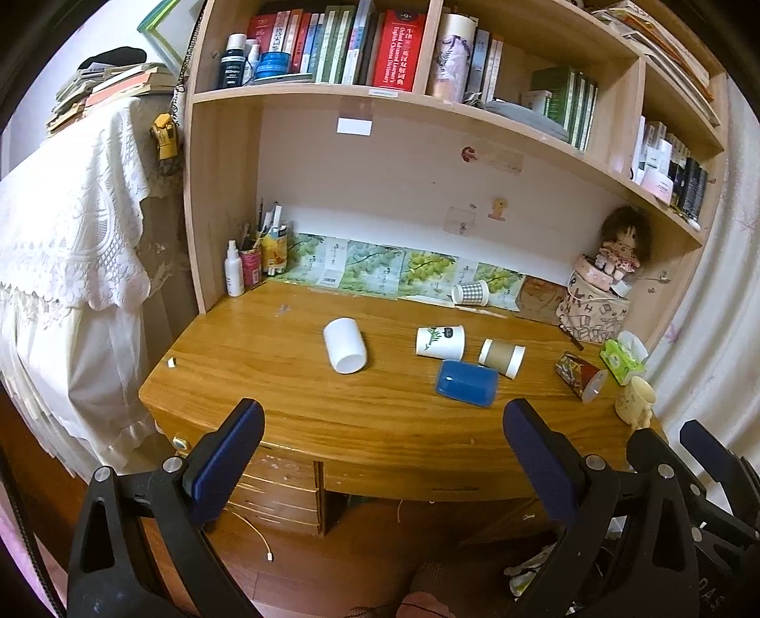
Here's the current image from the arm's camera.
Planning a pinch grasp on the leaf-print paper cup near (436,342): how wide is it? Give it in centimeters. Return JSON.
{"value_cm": 6.1}

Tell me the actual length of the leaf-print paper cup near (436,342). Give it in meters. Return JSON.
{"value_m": 0.092}

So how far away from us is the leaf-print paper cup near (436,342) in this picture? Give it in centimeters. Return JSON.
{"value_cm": 53.9}

